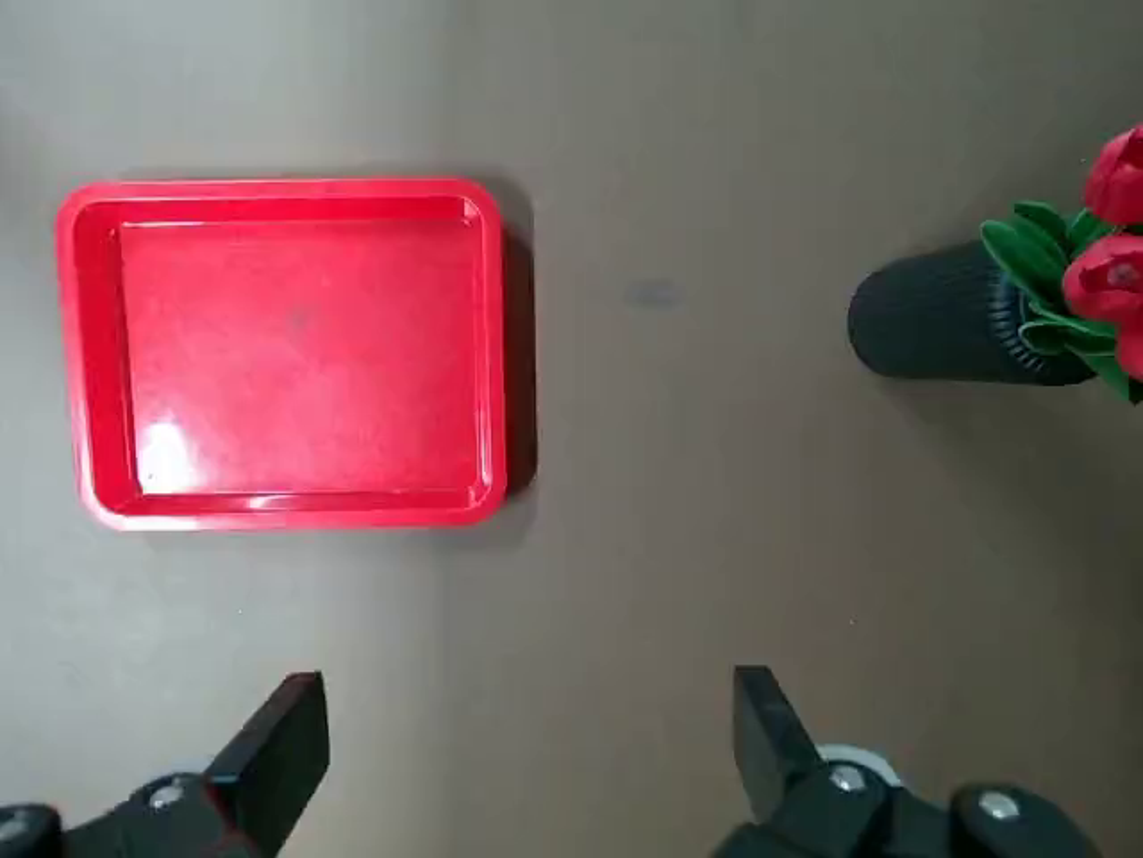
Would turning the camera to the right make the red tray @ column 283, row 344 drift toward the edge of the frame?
yes
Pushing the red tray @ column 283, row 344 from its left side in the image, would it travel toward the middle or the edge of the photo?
the middle
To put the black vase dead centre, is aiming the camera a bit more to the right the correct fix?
yes
